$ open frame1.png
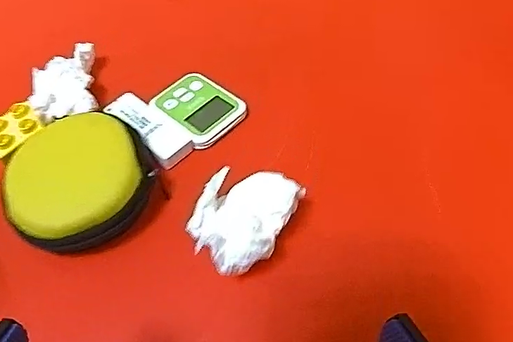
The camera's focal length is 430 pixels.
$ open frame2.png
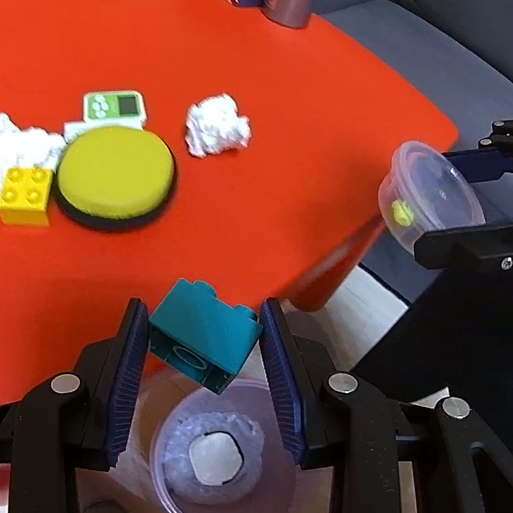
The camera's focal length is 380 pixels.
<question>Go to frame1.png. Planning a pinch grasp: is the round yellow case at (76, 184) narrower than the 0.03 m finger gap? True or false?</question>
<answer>false</answer>
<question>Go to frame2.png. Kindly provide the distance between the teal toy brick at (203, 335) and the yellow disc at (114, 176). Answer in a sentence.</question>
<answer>The 3D distance between the teal toy brick at (203, 335) and the yellow disc at (114, 176) comes to 0.134 m.</answer>
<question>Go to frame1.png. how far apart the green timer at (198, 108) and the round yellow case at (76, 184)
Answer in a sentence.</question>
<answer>The vector from the green timer at (198, 108) to the round yellow case at (76, 184) has a length of 0.084 m.</answer>
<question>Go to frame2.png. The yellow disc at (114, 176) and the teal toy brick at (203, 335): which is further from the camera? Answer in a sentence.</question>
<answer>Between the yellow disc at (114, 176) and the teal toy brick at (203, 335), the greater distance from the camera belongs to the yellow disc.</answer>
